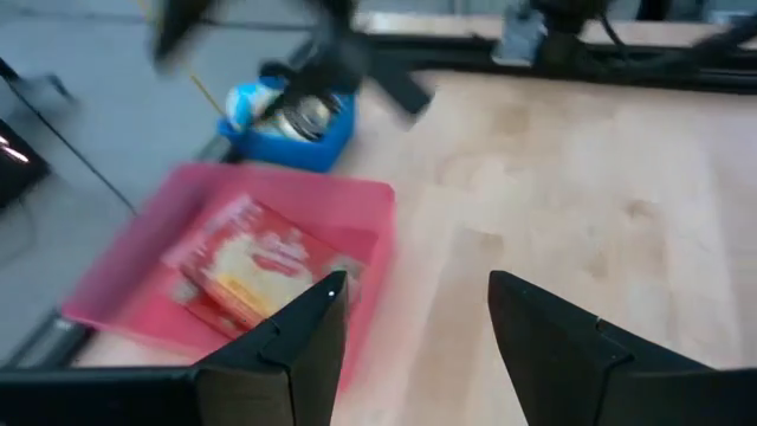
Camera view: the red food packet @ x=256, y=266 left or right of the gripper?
Left, that's it.
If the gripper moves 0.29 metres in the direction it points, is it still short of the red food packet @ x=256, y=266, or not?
no
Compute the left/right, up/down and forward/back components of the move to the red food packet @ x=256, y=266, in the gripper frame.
Move 0.124 metres left, 0.104 metres down and 0.213 metres forward.
